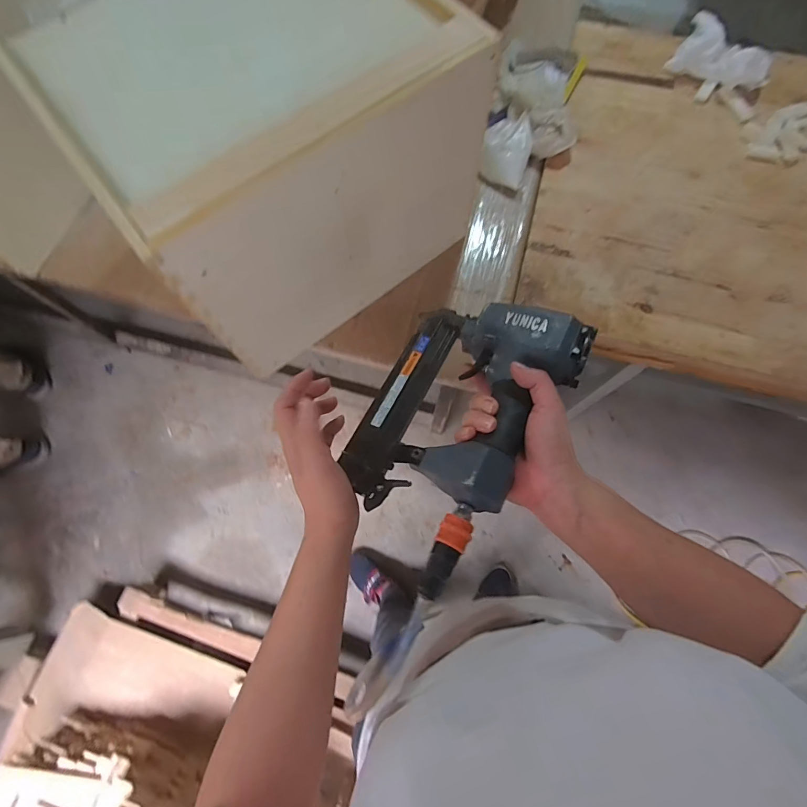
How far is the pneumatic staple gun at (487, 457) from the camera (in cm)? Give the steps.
Endpoints: (583, 324), (421, 591)
True span ≈ 29.0 cm
Span in pixels = √((583 − 421)² + (591 − 324)²) = 312 px
Focal length ≈ 410 px
Distance from the camera = focal length × true span / span in pixels = 410 × 29.0 / 312 = 38.1 cm
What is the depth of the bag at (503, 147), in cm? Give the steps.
Endpoints: (524, 113), (508, 190)
True span ≈ 13.0 cm
Span in pixels = √((524 − 508)² + (190 − 113)²) = 79 px
Distance from the camera = focal length × true span / span in pixels = 410 × 13.0 / 79 = 67.5 cm
